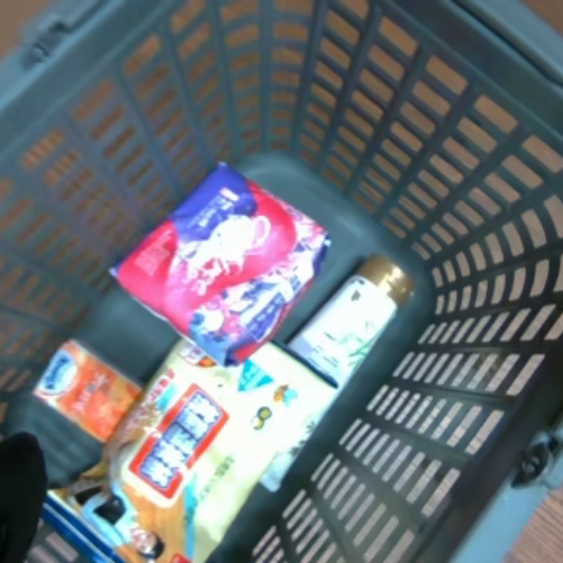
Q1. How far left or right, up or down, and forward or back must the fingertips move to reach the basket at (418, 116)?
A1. Relative to the jaws and in their own frame, the basket is 3.0 inches right, 1.0 inches up and 10.7 inches forward.

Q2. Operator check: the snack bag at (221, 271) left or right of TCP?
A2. To bring the tool in line with the snack bag at (221, 271), nudge it left.

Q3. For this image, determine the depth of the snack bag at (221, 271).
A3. From the lens, the snack bag at (221, 271) is about 15.4 inches away.

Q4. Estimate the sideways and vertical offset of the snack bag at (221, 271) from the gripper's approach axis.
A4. In the gripper's frame, pointing the fingers straight at the snack bag at (221, 271) calls for a shift of 2.4 inches left and 3.6 inches down.

